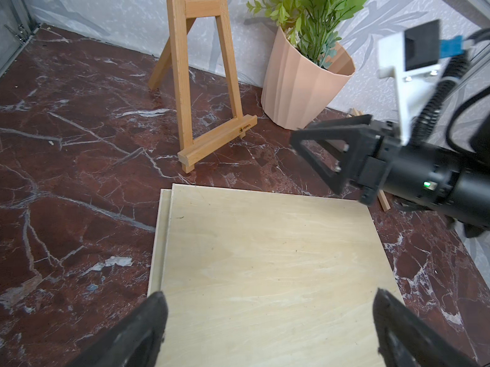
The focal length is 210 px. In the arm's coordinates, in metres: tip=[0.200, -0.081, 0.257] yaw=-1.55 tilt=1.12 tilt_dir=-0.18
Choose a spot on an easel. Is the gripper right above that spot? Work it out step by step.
Easel: pixel (181, 89)
Where the gripper would land: (198, 327)
Offset right in the image ≈ -0.093 m
Offset up in the image ≈ 0.276 m
Image right, in the arm's axes = (cos(yaw), sin(yaw)) = (cos(-1.55), sin(-1.55)) = (0.021, -1.000)
Image up, in the arm's axes = (-sin(yaw), cos(yaw)) = (1.000, 0.021)
Move = offset right * image right + offset up * image up = -0.093 * (0.021, -1.000) + 0.276 * (1.000, 0.021) = (0.274, 0.099) m
Goal = tip + move = (0.200, -0.081) + (0.274, 0.099) = (0.474, 0.018) m
Distance to move = sqrt(0.274^2 + 0.099^2) = 0.291 m
Lined up (within 0.02 m)? 0.291 >= 0.02, so no
